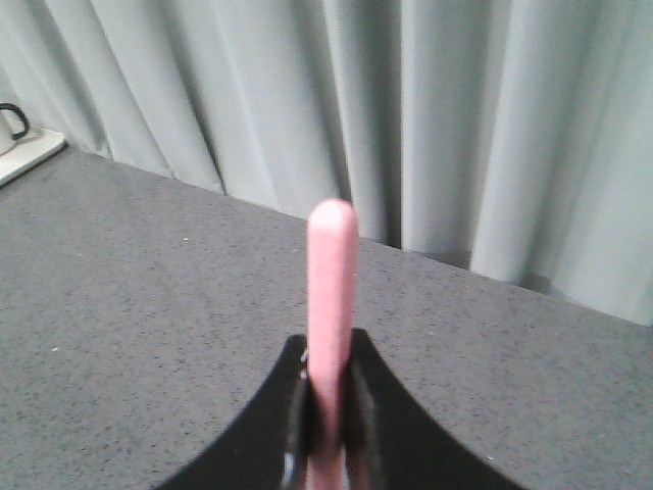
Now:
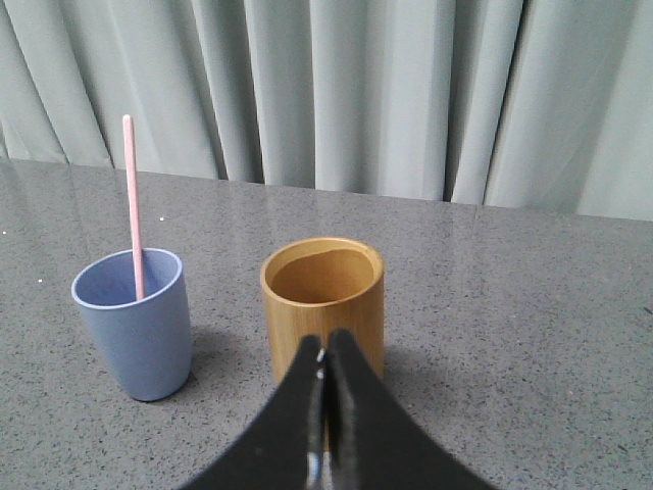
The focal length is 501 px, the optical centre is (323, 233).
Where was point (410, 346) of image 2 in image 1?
out of view
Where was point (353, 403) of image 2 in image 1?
on the gripper
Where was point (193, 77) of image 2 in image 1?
[324, 114]
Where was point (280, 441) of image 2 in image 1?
on the gripper
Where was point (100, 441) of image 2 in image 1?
out of view
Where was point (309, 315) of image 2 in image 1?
out of view
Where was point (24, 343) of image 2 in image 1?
out of view
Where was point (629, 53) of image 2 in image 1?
out of view
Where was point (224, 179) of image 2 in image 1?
hidden
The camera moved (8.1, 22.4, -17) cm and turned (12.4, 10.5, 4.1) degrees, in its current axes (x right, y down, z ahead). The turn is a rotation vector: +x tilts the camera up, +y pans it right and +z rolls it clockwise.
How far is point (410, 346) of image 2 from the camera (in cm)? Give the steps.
Same point in image 1: out of view, so can't triangulate
Depth by eye ≈ 44.5 cm
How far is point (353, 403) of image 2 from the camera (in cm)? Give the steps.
Same point in image 1: it moves with the camera, so can't triangulate
Depth by eye ≈ 8.2 cm
